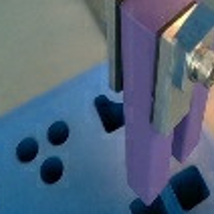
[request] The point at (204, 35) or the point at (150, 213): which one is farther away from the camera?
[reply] I think the point at (150, 213).
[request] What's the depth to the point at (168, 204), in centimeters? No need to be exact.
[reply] The camera is 22 cm from the point at (168, 204).
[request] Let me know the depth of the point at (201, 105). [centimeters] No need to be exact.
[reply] Approximately 18 cm.
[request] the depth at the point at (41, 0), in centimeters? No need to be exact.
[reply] Roughly 42 cm from the viewpoint.
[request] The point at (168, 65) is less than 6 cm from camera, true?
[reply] No
